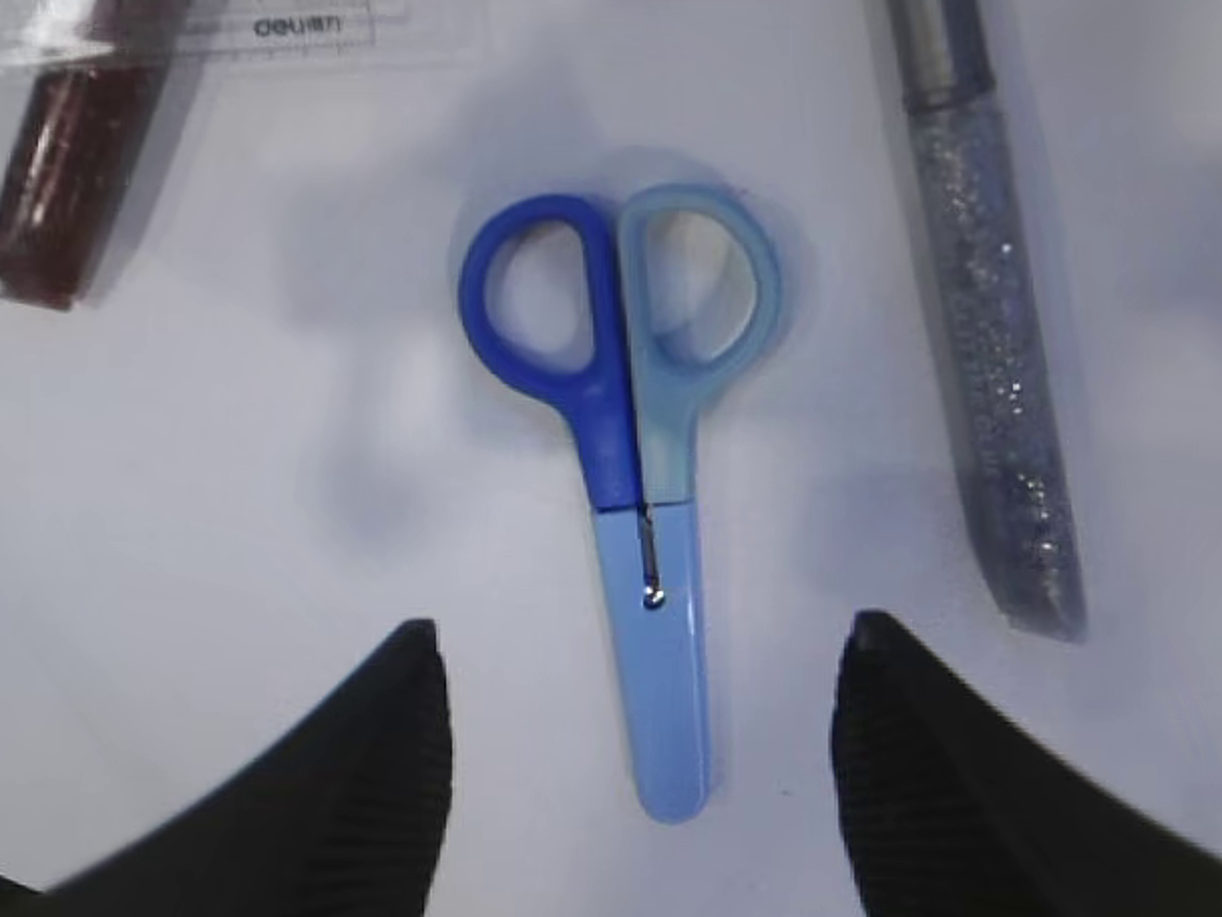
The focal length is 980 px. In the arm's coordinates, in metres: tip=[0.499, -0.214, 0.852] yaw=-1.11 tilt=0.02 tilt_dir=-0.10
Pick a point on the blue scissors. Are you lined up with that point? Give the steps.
Blue scissors: at (634, 475)
Going straight down, the gripper lands at: (628, 458)
Gap right in the image ≈ 0.001 m
Gap up in the image ≈ -0.003 m
Image right, in the arm's axes = (cos(yaw), sin(yaw)) = (cos(-1.11), sin(-1.11)) = (0.445, -0.896)
Image up, in the arm's axes = (-sin(yaw), cos(yaw)) = (0.896, 0.445)
Move = gap right * image right + gap up * image up = 0.001 * (0.445, -0.896) + (-0.003) * (0.896, 0.445) = (-0.002, -0.002) m
New position = tip + move = (0.499, -0.214) + (-0.002, -0.002) = (0.497, -0.216) m
Distance to move = sqrt((-0.002)^2 + (-0.002)^2) = 0.003 m
Lined up (within 0.02 m)? 0.003 < 0.02, so yes
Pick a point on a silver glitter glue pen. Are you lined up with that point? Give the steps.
Silver glitter glue pen: at (989, 314)
Going straight down, the gripper lands at: (628, 458)
Gap right in the image ≈ 0.059 m
Gap up in the image ≈ 0.027 m
Image right, in the arm's axes = (cos(yaw), sin(yaw)) = (cos(-1.11), sin(-1.11)) = (0.445, -0.896)
Image up, in the arm's axes = (-sin(yaw), cos(yaw)) = (0.896, 0.445)
Move = gap right * image right + gap up * image up = 0.059 * (0.445, -0.896) + 0.027 * (0.896, 0.445) = (0.050, -0.041) m
New position = tip + move = (0.499, -0.214) + (0.050, -0.041) = (0.549, -0.255) m
Distance to move = sqrt(0.050^2 + (-0.041)^2) = 0.065 m
Lined up (within 0.02 m)? 0.065 >= 0.02, so no
